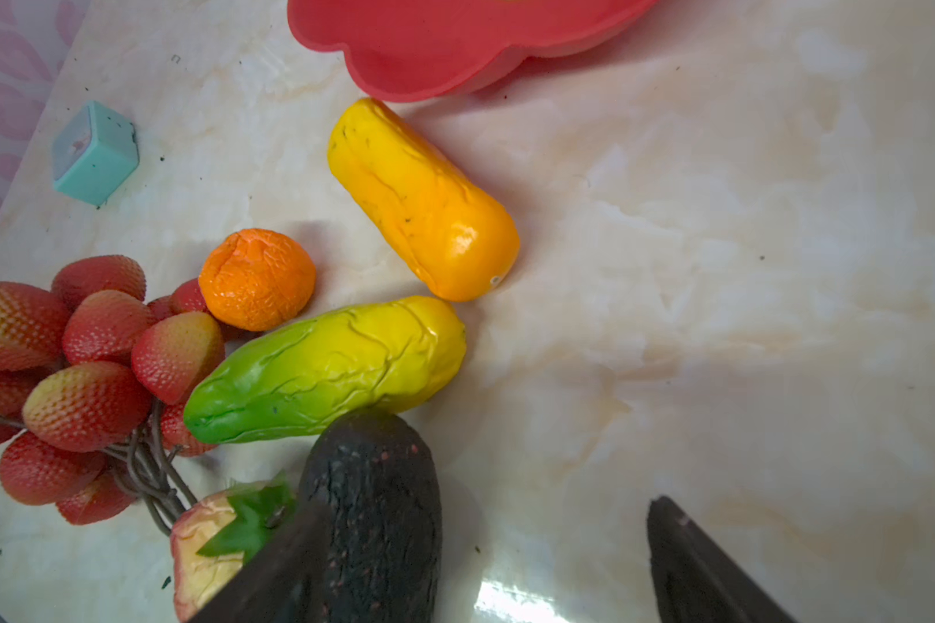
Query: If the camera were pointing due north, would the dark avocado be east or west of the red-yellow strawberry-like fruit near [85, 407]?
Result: east
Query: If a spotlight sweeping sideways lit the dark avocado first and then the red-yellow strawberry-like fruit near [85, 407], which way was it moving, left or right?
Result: left
